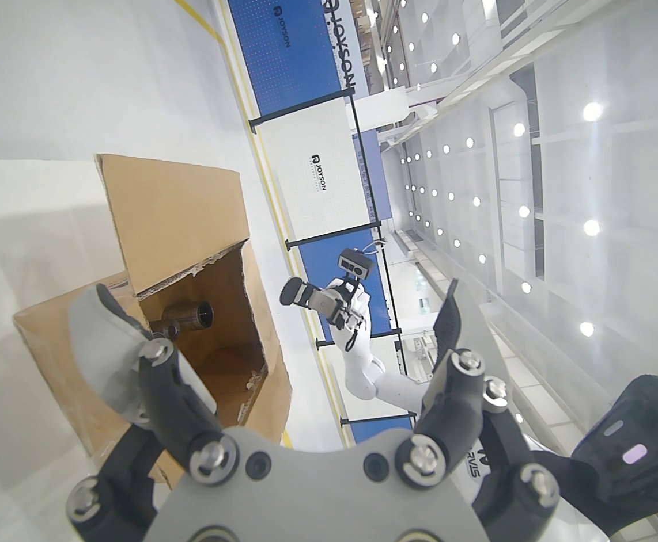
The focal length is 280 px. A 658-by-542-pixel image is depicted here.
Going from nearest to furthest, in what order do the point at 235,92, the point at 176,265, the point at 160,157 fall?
the point at 176,265 → the point at 160,157 → the point at 235,92

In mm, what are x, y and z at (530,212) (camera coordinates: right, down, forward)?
(3777, -1107, 5157)

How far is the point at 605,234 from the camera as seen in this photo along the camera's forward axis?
3946 millimetres

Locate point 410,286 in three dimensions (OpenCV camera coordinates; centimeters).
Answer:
(202.6, 39.5, 693.2)

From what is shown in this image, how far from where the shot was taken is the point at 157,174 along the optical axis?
263 mm

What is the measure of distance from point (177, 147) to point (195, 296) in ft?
4.820

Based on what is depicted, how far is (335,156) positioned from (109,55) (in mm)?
2083

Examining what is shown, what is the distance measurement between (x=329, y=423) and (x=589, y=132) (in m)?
5.603

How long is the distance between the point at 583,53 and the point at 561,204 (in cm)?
220.0

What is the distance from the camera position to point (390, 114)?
18.582 ft

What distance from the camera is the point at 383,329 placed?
3520 millimetres

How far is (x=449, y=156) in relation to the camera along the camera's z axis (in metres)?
7.061

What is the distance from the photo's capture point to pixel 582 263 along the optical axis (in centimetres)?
437.8

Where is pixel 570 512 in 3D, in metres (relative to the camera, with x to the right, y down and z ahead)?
(0.369, 0.368, 0.382)

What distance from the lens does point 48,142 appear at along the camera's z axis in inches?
33.38

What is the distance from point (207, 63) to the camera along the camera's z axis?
2244 millimetres

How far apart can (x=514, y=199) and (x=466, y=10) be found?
3616 mm

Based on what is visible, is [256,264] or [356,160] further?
[356,160]

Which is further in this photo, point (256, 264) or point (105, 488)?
point (256, 264)

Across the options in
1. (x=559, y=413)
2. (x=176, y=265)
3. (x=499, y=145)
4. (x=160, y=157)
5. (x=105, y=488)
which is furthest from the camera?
(x=499, y=145)

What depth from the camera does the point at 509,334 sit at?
240.86 inches

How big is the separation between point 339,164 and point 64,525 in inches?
120.98

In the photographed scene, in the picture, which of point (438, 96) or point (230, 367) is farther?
point (438, 96)
